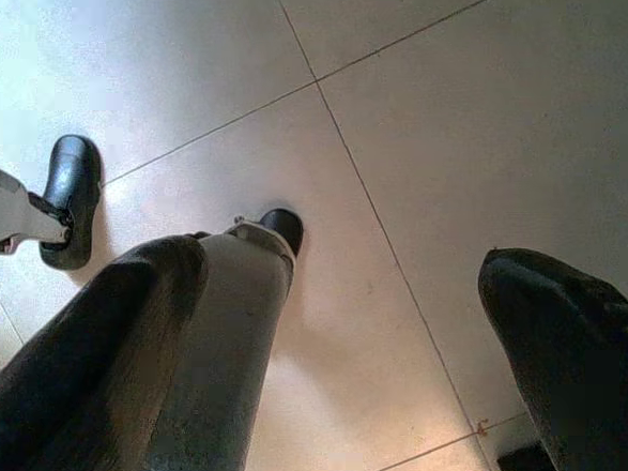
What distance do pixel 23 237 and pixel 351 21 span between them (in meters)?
0.49

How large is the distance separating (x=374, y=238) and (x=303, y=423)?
0.30m

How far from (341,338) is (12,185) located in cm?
45.0

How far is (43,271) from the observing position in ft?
2.10

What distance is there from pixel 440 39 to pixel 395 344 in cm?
42.8

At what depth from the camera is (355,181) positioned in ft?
1.98

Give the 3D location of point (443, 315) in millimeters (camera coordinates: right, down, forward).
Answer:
(187, 115, 629)

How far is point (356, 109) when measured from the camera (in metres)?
0.59

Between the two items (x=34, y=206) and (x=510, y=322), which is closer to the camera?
(x=510, y=322)

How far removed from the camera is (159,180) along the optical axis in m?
0.61

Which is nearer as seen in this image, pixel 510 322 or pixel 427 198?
pixel 510 322

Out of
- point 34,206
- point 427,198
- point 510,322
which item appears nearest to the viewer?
point 510,322

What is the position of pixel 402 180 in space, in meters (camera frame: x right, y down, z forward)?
(0.123, -0.077, 0.601)

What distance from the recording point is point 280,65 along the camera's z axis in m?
0.58

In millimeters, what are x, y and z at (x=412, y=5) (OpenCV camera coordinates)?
(131, -304, 566)

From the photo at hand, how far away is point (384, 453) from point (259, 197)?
43.0 cm

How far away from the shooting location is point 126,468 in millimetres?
70

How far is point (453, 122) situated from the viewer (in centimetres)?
58.7

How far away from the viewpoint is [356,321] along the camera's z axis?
631mm

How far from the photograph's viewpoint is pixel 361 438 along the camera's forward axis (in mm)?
661

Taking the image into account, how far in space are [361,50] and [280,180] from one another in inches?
8.08

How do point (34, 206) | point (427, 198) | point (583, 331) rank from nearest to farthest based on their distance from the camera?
point (583, 331) < point (34, 206) < point (427, 198)

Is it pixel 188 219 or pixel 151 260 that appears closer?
pixel 151 260
